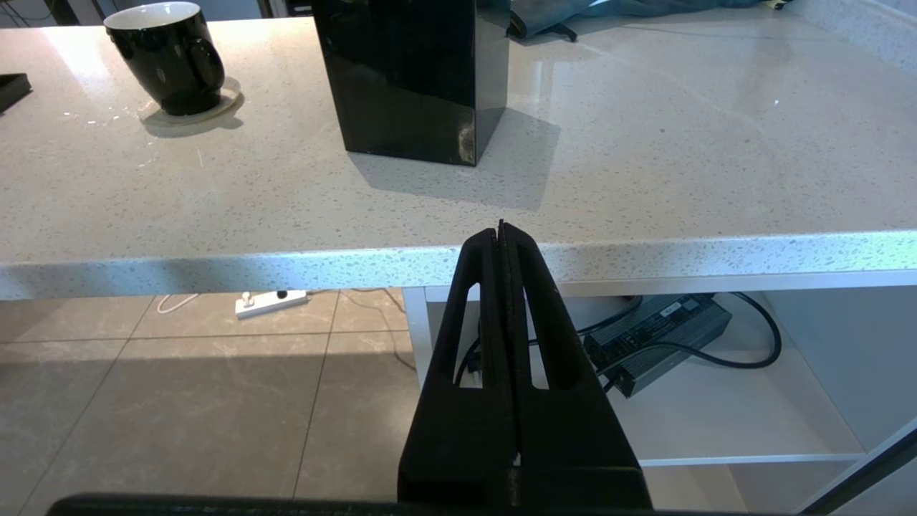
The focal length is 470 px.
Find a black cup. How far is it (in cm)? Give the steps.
Location: (172, 57)
Edge pixels: (132, 74), (211, 41)
Size in the image = sqrt((211 - 132)^2 + (74 - 41)^2) = 86 px
Actual size ≈ 8.3 cm
Distance from the camera = focal length * actual size / size in the image = 470 * 8.3 / 86 = 45.4 cm
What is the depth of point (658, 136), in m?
0.414
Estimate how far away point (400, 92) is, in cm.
35.8
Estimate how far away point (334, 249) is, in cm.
31.4
